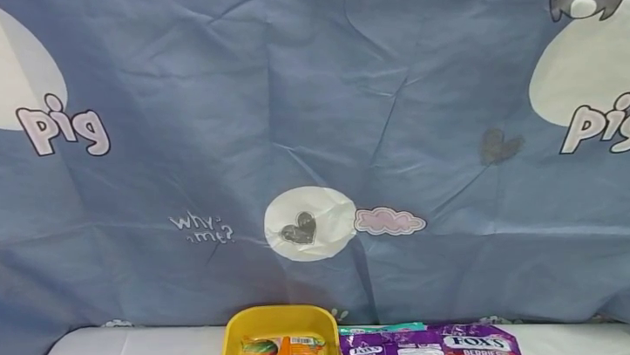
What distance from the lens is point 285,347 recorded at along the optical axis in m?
0.592

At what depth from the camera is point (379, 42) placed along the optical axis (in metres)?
0.418

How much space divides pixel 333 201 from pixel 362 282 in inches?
6.70

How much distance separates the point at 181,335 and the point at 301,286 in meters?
0.254

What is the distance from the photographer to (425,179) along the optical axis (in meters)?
0.502

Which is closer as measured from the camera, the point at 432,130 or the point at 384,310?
the point at 432,130

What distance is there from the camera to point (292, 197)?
0.505m

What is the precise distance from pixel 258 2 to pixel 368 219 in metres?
0.305

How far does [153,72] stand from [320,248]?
12.09 inches

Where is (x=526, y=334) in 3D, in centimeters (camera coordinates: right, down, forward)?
(32.6, 26.9, 63.5)

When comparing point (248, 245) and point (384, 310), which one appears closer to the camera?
point (248, 245)

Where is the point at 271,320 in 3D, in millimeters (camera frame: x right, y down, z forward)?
(-66, 240, 607)

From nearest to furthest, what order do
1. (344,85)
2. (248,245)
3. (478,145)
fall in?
(344,85) → (478,145) → (248,245)

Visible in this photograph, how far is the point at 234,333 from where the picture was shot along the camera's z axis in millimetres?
579

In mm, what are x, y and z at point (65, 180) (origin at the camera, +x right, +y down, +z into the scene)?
(-303, 4, 496)

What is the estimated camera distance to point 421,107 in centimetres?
45.6

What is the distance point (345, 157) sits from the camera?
485 millimetres

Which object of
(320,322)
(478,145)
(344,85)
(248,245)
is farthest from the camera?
(320,322)

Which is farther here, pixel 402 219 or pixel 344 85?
pixel 402 219

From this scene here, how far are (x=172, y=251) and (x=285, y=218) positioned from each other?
0.574ft

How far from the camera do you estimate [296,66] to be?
43.2cm

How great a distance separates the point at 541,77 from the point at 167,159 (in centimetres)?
40.6

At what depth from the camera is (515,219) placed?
0.540 m
